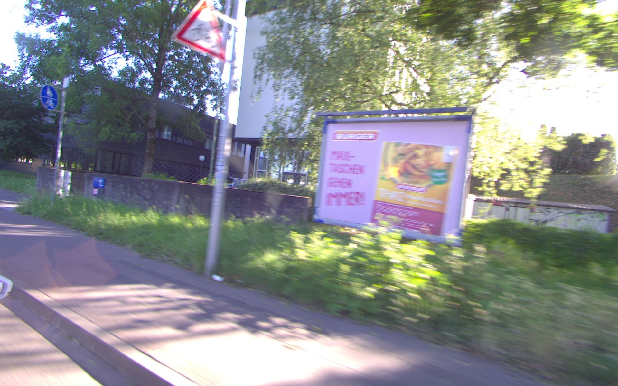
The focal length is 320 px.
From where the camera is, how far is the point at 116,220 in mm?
6972

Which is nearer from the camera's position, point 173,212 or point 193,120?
point 173,212

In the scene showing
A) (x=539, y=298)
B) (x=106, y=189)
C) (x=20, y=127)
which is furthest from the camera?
(x=20, y=127)

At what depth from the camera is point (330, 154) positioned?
886cm

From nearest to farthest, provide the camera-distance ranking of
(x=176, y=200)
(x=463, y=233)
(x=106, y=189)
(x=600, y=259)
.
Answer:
1. (x=600, y=259)
2. (x=463, y=233)
3. (x=176, y=200)
4. (x=106, y=189)

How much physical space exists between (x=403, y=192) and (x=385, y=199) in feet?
1.51

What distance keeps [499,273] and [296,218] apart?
5202mm

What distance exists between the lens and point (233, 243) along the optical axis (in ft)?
19.8

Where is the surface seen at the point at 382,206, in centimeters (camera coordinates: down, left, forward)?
(12, -182, 802)

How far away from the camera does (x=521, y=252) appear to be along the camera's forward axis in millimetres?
6857

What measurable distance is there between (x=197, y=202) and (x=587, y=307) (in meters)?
8.29

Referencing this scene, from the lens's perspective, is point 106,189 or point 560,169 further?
point 560,169

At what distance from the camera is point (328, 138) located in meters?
8.87

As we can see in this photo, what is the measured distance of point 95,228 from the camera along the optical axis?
700cm

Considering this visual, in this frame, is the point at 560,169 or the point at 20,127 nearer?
the point at 20,127

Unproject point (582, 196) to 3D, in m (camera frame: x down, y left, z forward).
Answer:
(-0.40, -20.94, 24.42)

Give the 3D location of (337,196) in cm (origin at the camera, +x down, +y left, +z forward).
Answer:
(-13, -73, 871)

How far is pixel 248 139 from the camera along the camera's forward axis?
2540 centimetres

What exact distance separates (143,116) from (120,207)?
59.3 feet

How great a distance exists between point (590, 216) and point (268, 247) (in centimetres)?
1896

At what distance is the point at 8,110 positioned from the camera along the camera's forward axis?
19649 millimetres

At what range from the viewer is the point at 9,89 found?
758 inches

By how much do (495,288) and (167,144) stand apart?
29.7m
